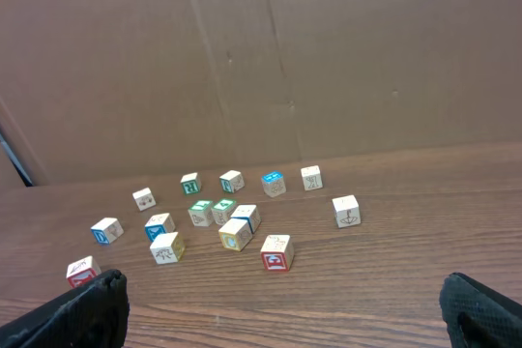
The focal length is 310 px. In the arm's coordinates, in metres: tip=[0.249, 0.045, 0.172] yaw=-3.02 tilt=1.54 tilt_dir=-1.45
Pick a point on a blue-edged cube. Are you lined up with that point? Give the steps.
Blue-edged cube: at (160, 225)
Going straight down, the gripper lands: below the image
Error right in the image ≈ -0.236 m
Error up in the image ≈ 0.319 m
Image right, in the arm's axes = (cos(yaw), sin(yaw)) = (cos(-3.02), sin(-3.02)) = (-0.993, -0.121)
Image up, in the arm's axes = (-sin(yaw), cos(yaw)) = (0.121, -0.993)
Move = error right × image right + error up × image up = -0.236 × (-0.993, -0.121) + 0.319 × (0.121, -0.993) = (0.273, -0.288) m
New position = tip + move = (0.249, 0.045) + (0.273, -0.288) = (0.522, -0.243) m
Length of the move = √(0.273² + (-0.288)²) = 0.397 m
Lined up (within 0.02 m)? 0.397 ≥ 0.02, so no
